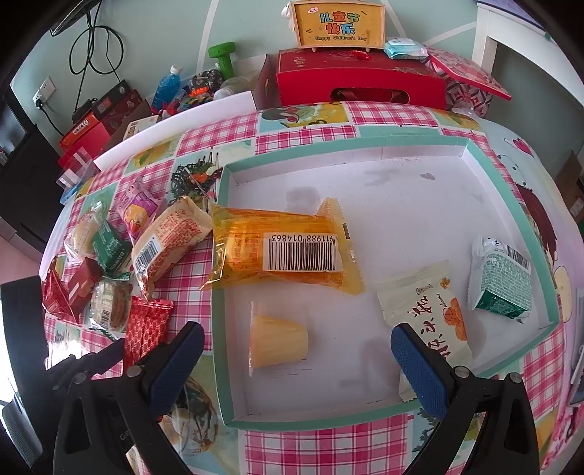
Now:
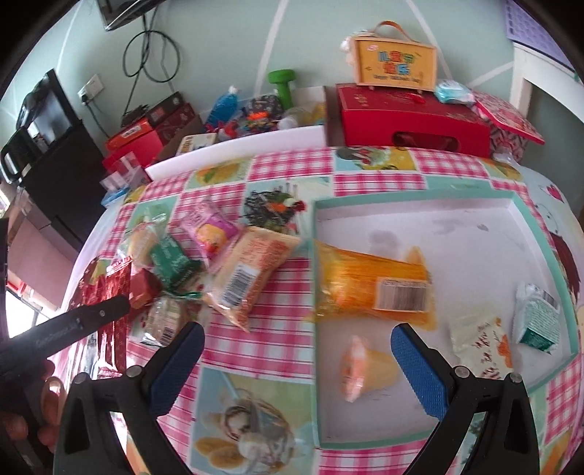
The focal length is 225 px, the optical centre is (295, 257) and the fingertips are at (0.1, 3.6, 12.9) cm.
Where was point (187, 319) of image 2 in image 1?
[122, 300]
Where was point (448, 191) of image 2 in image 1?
[383, 139]
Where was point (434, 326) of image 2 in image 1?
[358, 289]
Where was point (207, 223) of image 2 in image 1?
[132, 204]
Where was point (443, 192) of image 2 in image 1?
[377, 140]
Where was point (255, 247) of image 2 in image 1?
[171, 220]
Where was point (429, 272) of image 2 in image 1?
[345, 225]
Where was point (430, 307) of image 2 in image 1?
[345, 266]
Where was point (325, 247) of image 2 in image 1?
[217, 209]
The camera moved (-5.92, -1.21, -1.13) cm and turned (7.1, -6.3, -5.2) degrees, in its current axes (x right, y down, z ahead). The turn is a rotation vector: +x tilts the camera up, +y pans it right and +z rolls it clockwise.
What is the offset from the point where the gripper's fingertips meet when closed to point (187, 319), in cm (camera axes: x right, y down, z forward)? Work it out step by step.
In image 1: (122, 300)
Lens distortion: too large to triangulate
Estimated depth ≈ 21.0 cm
Right of the camera ≈ -11.4 cm
Down from the camera ≈ 6.5 cm
From the fingertips = (right, down, depth) − fingertips = (-11.4, 6.5, 21.0) − (0.1, 3.6, 12.9) = (-11.5, 2.9, 8.1) cm
Between the fingers? no
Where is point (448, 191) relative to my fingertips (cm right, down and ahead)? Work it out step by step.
In image 1: (383, 139)
Lens distortion: too large to triangulate
Estimated depth ≈ 21.4 cm
Right of the camera ≈ 18.0 cm
Down from the camera ≈ -7.8 cm
From the fingertips = (right, down, depth) − fingertips = (18.0, -7.8, 21.4) − (0.1, 3.6, 12.9) = (17.9, -11.4, 8.5) cm
Between the fingers? no
